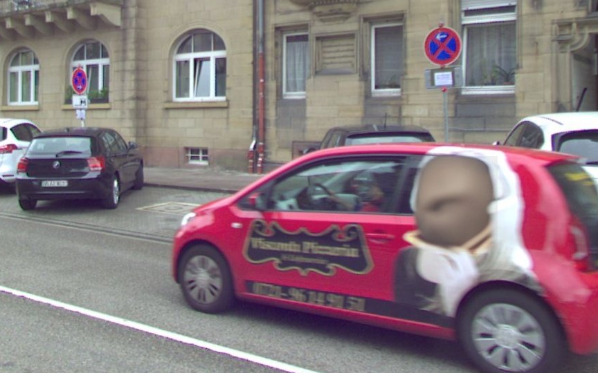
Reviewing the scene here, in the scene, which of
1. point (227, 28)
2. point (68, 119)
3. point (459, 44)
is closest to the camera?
point (459, 44)

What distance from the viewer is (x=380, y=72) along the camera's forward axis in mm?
15780

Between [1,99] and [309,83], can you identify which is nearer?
[309,83]

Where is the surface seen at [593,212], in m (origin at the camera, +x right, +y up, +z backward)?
(1.67, -0.13, -4.38)

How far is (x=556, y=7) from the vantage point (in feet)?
43.1

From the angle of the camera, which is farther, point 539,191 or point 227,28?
point 227,28

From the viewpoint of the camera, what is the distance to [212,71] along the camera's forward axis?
17.7 meters

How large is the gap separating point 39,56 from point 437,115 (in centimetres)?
1275

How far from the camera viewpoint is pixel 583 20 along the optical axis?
12999 mm

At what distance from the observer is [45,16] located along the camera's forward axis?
62.1ft

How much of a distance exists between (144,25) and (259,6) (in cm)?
393

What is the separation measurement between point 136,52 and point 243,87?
3.55 metres

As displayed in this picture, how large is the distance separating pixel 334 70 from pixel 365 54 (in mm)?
821

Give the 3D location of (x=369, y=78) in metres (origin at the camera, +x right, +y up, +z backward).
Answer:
(1.50, 2.31, -15.34)

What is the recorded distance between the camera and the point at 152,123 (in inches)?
733

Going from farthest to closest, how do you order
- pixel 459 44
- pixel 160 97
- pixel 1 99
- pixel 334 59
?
1. pixel 1 99
2. pixel 160 97
3. pixel 334 59
4. pixel 459 44

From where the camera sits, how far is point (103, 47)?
19.0 m

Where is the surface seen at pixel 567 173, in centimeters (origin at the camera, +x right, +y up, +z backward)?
(158, 9, -449)

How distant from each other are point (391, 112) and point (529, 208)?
1066 centimetres

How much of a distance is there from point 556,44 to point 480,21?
1.52m

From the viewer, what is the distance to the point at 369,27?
1524 centimetres

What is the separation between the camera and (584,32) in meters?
13.1

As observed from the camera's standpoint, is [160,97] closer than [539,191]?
No
